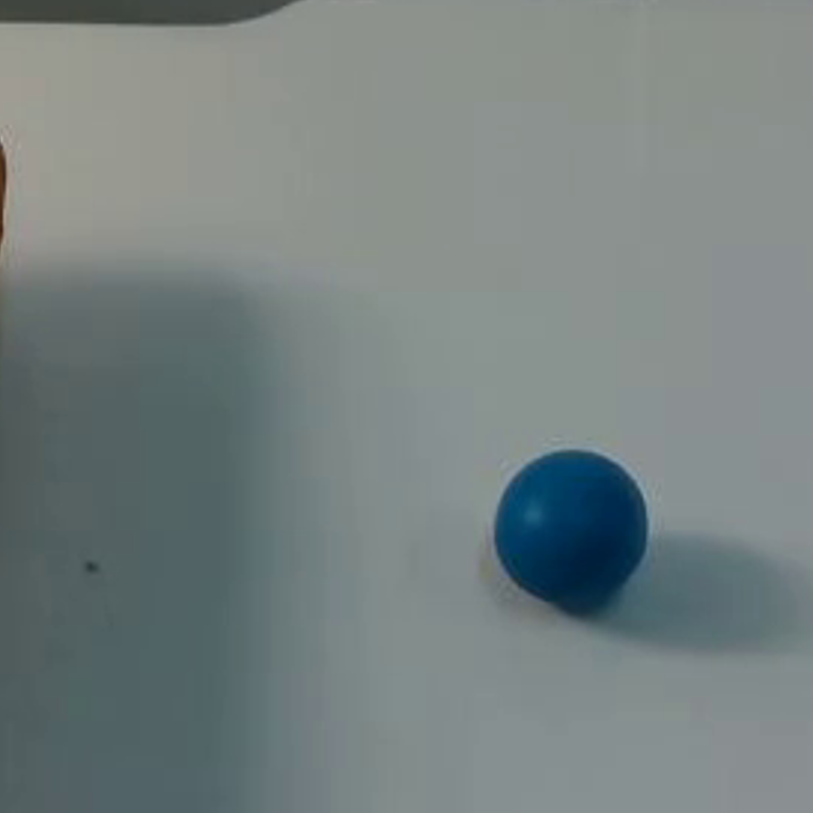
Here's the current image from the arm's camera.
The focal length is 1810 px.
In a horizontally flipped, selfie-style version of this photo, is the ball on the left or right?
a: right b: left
b
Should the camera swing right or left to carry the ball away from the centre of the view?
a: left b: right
a
